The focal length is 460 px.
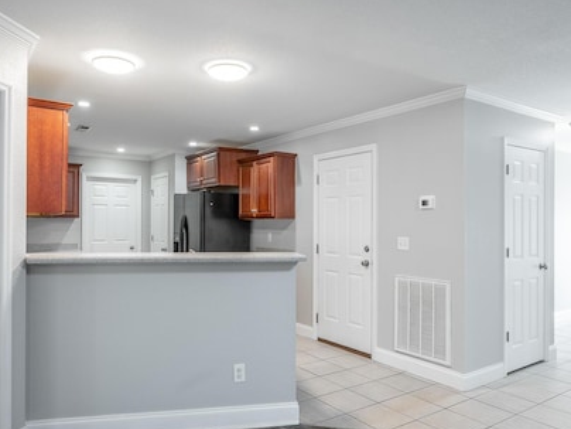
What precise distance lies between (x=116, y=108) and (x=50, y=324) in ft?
7.78

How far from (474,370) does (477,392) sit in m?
0.19

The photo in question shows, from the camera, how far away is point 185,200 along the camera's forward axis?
6121 mm

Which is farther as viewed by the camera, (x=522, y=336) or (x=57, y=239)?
(x=57, y=239)

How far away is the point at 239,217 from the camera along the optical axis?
19.9 ft

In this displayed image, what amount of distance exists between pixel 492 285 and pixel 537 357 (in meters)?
1.15

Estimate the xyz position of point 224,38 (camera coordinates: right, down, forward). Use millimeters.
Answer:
(-369, -1033, 2714)

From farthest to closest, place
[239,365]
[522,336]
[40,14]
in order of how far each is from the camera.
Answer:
1. [522,336]
2. [239,365]
3. [40,14]

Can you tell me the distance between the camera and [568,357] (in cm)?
493

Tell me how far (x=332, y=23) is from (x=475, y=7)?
0.71m

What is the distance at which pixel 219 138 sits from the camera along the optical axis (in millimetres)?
5809

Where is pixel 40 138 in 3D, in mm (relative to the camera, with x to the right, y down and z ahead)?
(-1661, -515, 3018)

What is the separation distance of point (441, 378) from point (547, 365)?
137 cm

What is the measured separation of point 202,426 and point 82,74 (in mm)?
2579

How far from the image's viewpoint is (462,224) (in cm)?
386

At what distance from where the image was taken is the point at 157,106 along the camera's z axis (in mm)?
4257

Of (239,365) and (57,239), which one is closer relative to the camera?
(239,365)

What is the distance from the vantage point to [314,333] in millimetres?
5319

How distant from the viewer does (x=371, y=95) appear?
397cm

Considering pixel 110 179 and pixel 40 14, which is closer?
pixel 40 14

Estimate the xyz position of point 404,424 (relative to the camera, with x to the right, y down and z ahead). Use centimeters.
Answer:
(79, 140, 314)

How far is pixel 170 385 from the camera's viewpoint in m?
2.83

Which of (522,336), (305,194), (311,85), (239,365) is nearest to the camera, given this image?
(239,365)
